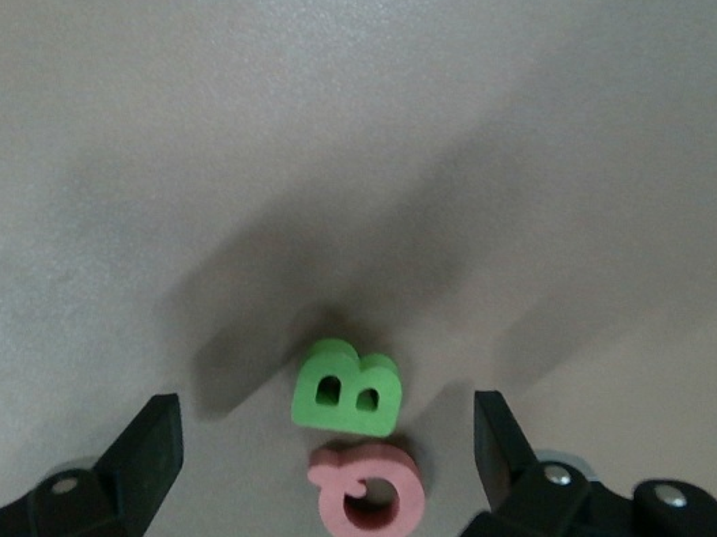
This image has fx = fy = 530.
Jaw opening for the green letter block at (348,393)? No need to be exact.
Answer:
approx. 30 mm
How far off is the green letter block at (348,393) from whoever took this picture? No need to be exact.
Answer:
approx. 149 mm
